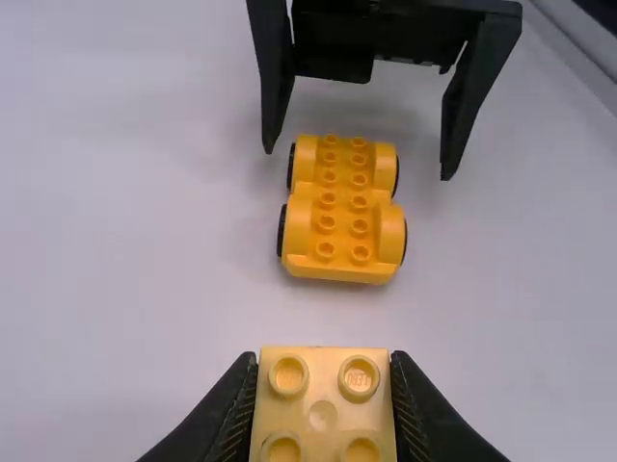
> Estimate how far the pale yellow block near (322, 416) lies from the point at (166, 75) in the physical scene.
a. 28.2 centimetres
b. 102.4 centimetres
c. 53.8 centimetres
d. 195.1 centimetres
a.
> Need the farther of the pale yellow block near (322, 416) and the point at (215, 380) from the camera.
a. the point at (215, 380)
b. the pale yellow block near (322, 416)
a.
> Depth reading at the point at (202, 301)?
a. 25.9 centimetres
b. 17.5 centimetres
b.
